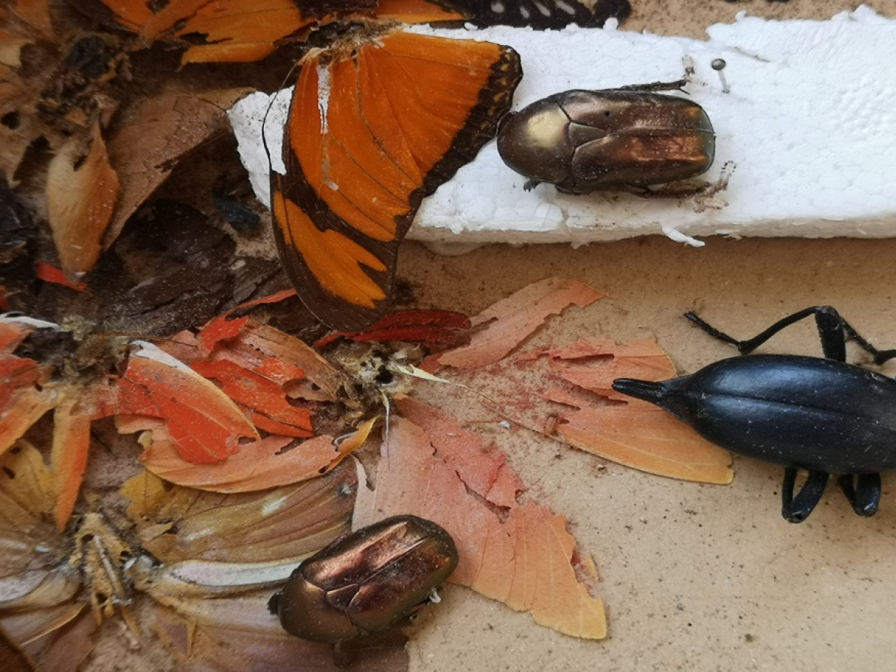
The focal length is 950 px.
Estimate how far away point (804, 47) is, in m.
0.10
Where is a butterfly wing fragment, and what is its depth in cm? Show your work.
Position in the image: (378, 159)
Opposite edges: (299, 293), (445, 39)
Span in the image = √((445 − 299)² + (293 − 39)²) = 293 px
Actual span ≈ 3.2 cm
Depth = focal length × actual span / span in the image = 950 × 3.2 / 293 = 10.4 cm
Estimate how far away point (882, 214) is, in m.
0.10
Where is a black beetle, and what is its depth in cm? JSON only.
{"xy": [833, 415], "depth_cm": 9.3}
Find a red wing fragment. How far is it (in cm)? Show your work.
Position in the image: (475, 523)
Opposite edges: (389, 436), (605, 633)
Span in the image = √((605 − 389)² + (633 − 436)²) = 292 px
Actual span ≈ 3.0 cm
Depth = focal length × actual span / span in the image = 950 × 3.0 / 292 = 9.8 cm
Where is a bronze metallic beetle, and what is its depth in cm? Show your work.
Position in the image: (612, 141)
Opposite edges: (497, 141), (713, 143)
Span in the image = √((713 − 497)² + (143 − 141)²) = 216 px
Actual span ≈ 2.2 cm
Depth = focal length × actual span / span in the image = 950 × 2.2 / 216 = 9.7 cm
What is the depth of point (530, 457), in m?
0.10
